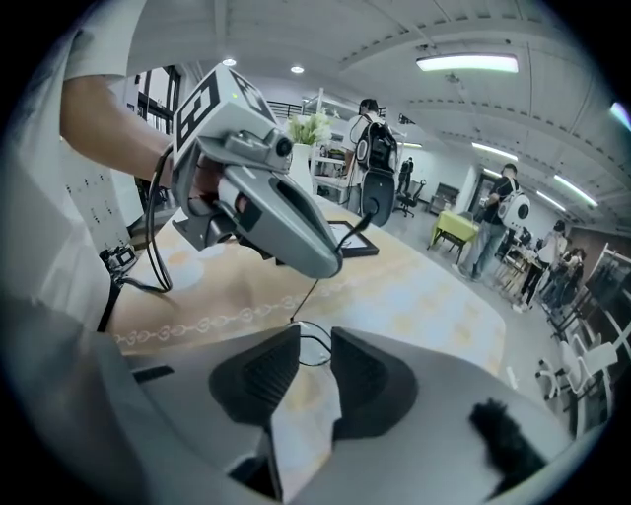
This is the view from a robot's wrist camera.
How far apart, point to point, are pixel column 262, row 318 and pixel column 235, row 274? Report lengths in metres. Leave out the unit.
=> 0.091
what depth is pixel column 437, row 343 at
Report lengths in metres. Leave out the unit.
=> 0.138
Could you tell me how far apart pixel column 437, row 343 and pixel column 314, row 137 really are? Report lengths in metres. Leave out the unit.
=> 0.522
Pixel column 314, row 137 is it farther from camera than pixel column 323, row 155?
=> no
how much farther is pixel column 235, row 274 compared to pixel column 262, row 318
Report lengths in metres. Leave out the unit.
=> 0.050
